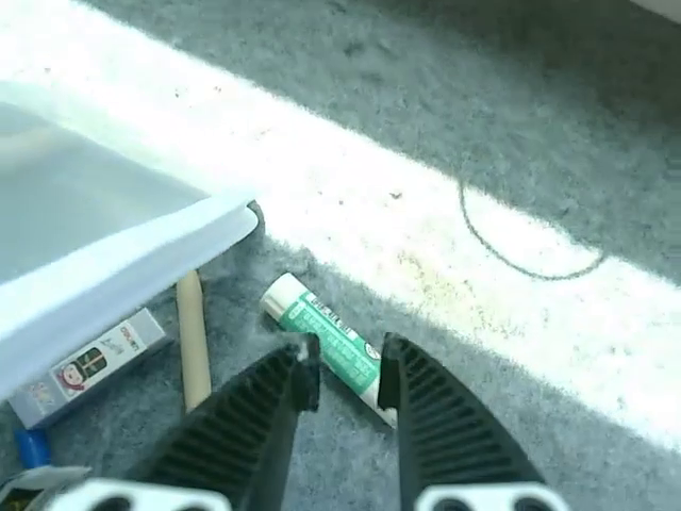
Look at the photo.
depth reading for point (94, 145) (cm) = 23.5
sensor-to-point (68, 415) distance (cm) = 19.5
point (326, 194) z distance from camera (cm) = 24.3
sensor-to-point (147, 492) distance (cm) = 7.1
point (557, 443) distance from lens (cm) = 21.7
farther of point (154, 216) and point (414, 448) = point (154, 216)
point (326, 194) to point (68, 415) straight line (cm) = 14.8
